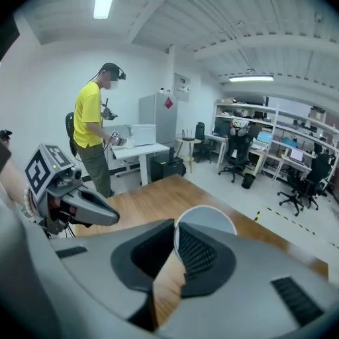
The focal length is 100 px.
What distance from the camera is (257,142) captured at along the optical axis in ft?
5.357

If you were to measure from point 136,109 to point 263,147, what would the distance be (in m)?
2.588

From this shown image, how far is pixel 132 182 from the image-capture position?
179.7cm

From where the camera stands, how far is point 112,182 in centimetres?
173.6

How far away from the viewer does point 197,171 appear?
222.0cm

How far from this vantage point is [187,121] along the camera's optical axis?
230.4 centimetres

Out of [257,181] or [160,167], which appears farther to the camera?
[257,181]

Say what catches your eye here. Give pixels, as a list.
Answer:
- cup [206,218]

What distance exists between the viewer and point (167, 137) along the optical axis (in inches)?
69.18

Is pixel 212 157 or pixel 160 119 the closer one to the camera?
pixel 160 119

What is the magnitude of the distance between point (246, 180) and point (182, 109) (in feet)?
6.704

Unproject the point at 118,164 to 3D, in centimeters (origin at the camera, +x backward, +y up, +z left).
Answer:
(-193.8, 9.8, 103.8)

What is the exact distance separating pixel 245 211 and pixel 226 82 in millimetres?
3978

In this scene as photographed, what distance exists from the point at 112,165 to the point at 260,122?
12.175 feet

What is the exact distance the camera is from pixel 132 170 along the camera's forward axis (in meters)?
2.068

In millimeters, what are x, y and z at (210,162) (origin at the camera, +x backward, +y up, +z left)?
(-2706, 198, -1163)

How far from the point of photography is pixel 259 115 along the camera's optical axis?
3128mm
